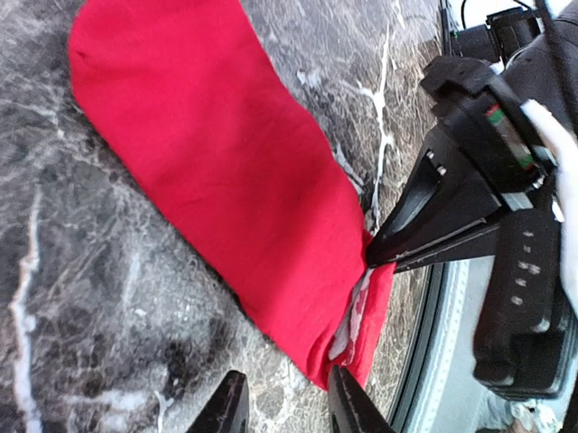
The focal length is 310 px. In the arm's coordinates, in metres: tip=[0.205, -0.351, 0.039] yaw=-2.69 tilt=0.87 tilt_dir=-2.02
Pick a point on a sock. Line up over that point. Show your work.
Sock: pixel (177, 85)
Spot straight below the gripper: (238, 356)
Offset right in the picture ≈ -0.028 m
Offset up in the picture ≈ 0.098 m
Picture right, in the arm's axes = (cos(yaw), sin(yaw)) = (cos(-2.69), sin(-2.69)) = (-0.900, -0.436)
Picture up, in the arm's axes = (-sin(yaw), cos(yaw)) = (0.436, -0.900)
Move = offset right × picture right + offset up × picture up = -0.028 × (-0.900, -0.436) + 0.098 × (0.436, -0.900) = (0.068, -0.076) m
Target = tip + move = (0.205, -0.351) + (0.068, -0.076) = (0.273, -0.427) m
Distance to move = √(0.068² + (-0.076)²) = 0.102 m
Lined up before the move (within 0.02 m)? 0.102 ≥ 0.02, so no
